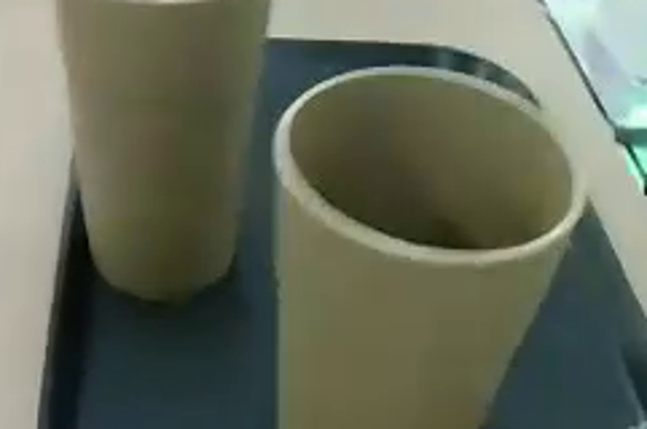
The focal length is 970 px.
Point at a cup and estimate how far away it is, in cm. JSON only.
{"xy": [428, 191], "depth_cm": 30.6}
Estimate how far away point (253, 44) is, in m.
0.346
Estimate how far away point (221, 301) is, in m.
0.414
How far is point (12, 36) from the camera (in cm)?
58.6
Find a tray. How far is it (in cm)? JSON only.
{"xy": [159, 392], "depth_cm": 37.0}
